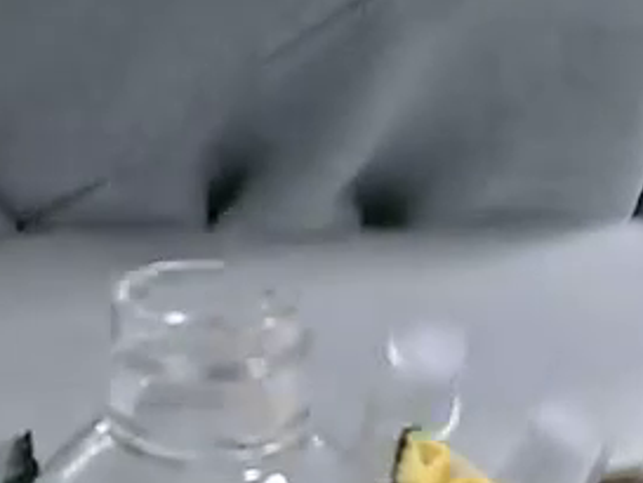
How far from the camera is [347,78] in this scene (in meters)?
0.365

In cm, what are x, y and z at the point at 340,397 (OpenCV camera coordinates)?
(0.7, 5.9, 41.0)

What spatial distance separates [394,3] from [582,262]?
0.198 meters

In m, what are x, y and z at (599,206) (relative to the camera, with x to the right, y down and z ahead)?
(0.117, -0.015, 0.481)

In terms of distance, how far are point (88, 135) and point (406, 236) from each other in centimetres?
16.6

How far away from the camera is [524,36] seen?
36.2 cm

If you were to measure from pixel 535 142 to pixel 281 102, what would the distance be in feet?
0.354

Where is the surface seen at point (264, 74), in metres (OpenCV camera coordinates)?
(-0.019, -0.056, 0.356)

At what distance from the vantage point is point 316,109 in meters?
0.382

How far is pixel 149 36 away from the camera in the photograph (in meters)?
0.328

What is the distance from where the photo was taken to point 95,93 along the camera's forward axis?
1.156ft

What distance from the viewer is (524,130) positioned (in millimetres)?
417

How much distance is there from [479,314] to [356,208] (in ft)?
0.218

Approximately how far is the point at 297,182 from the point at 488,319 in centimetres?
9.8

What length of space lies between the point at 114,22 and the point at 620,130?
0.206 meters

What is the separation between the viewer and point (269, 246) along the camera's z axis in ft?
1.521

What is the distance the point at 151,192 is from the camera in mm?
420

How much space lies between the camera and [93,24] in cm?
32.1
